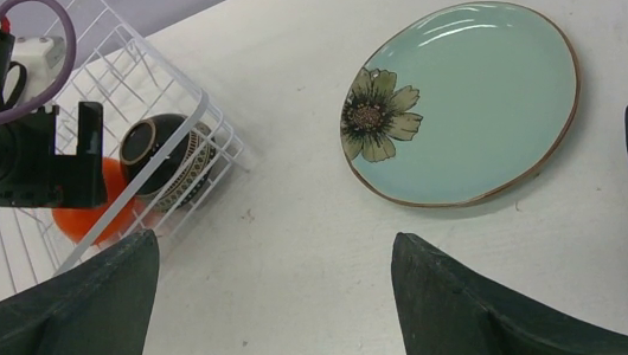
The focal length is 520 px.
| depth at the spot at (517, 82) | 0.432 metres |
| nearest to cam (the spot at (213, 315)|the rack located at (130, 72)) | the spot at (213, 315) |
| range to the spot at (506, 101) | 0.430 metres |
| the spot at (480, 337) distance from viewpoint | 0.085 metres |
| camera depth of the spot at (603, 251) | 0.350 metres |
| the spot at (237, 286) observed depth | 0.490 metres |
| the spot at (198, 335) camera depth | 0.487 metres |
